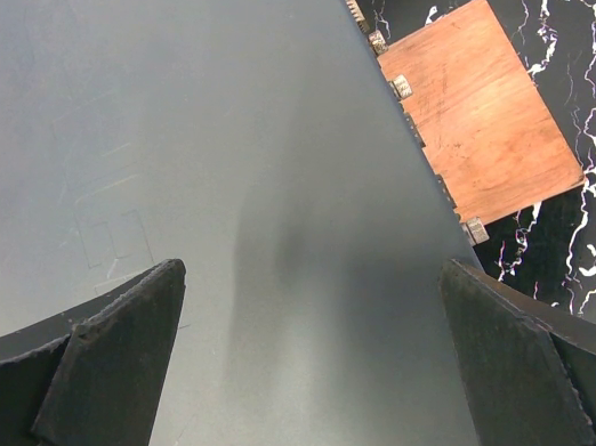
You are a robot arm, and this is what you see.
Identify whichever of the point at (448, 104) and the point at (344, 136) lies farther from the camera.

the point at (448, 104)

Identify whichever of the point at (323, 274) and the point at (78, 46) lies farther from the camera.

the point at (78, 46)

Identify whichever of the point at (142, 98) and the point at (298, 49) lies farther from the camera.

the point at (142, 98)

